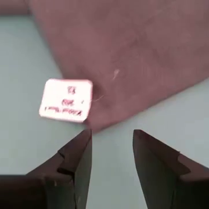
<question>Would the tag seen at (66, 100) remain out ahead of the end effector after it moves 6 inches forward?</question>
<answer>no</answer>
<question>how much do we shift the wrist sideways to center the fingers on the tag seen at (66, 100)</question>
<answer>Probably 36 millimetres left.</answer>
